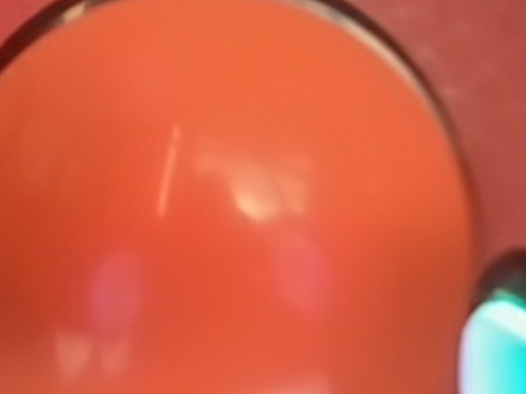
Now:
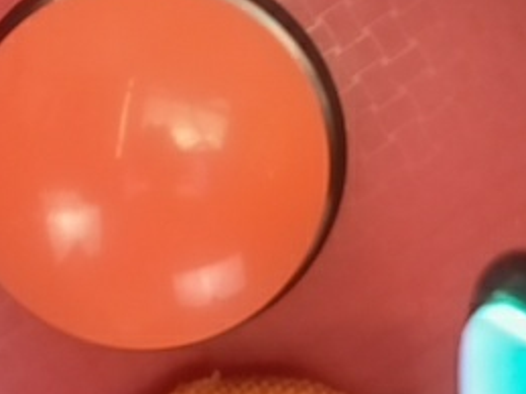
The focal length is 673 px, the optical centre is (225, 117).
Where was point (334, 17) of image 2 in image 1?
[445, 46]
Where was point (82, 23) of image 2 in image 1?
[117, 46]
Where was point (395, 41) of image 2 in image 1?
[525, 80]
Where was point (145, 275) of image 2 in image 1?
out of view
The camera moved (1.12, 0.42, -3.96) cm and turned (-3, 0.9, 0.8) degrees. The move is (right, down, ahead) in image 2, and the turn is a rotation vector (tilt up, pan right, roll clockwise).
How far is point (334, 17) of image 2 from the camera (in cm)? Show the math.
Same point in image 1: (445, 46)
Lens distortion: small
With the camera's turn undone = (445, 46) rotated by (3, -0.9, -0.8) degrees = (434, 8)
Parallax in x = 434 − 334 = 100 px
Pixels from centre = 434 − 225 = 209 px
Depth = (focal length × move right − pixels from centre × move ahead) ÷ parallax = (673 × 1.12 − 209 × (-3.96)) ÷ 100 = (753.76 − (-827.64)) ÷ 100 = 1581.4 ÷ 100 = 15.8 cm
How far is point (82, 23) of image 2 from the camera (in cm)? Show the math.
Same point in image 1: (117, 46)
Lens distortion: small
With the camera's turn undone = (117, 46) rotated by (3, -0.9, -0.8) degrees = (104, 12)
Parallax in x = 104 − 82 = 22 px
Pixels from centre = 104 − 225 = -121 px
Depth = (focal length × move right − pixels from centre × move ahead) ÷ parallax = (673 × 1.12 − (-121) × (-3.96)) ÷ 22 = (753.76 − 479.16) ÷ 22 = 274.6 ÷ 22 = 12.5 cm
